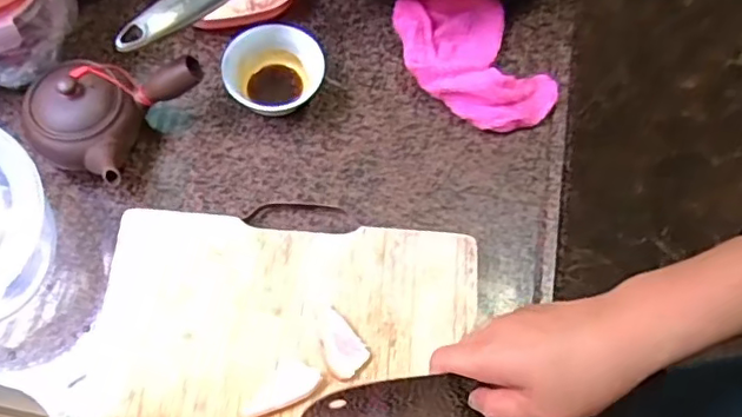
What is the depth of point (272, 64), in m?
0.603
